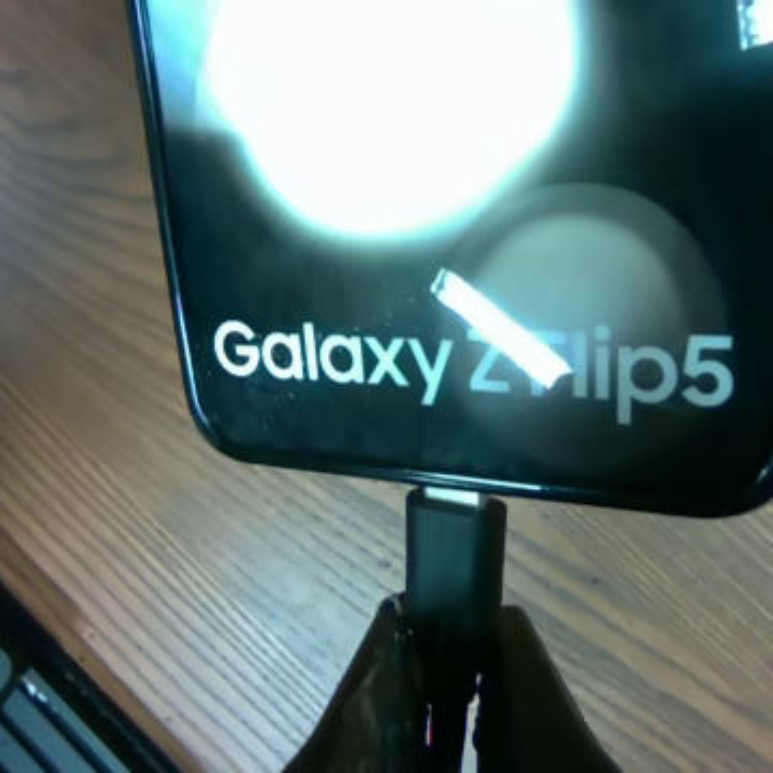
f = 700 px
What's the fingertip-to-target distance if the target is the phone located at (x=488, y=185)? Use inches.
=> ~2.4 inches
